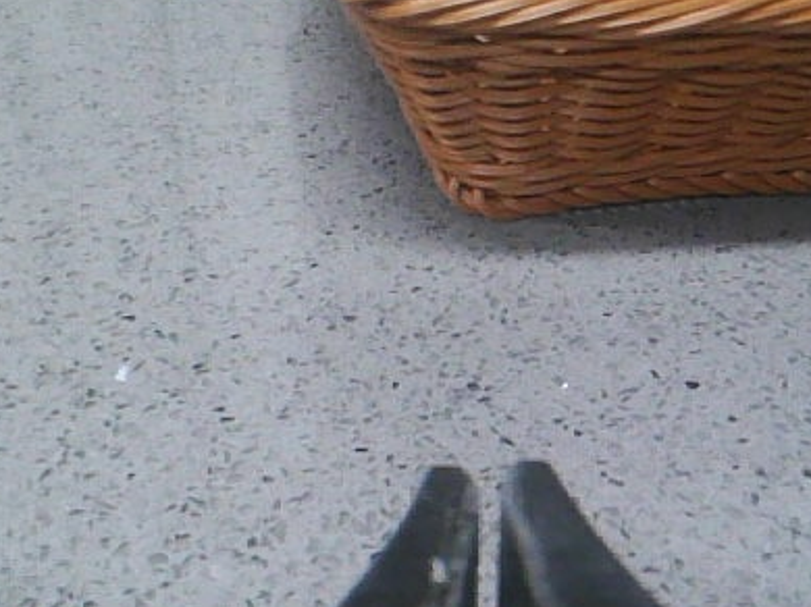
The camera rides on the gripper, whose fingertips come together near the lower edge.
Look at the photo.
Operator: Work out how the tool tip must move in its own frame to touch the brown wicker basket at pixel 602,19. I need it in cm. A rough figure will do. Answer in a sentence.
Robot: Move 2 centimetres to the right, 5 centimetres up and 11 centimetres forward.
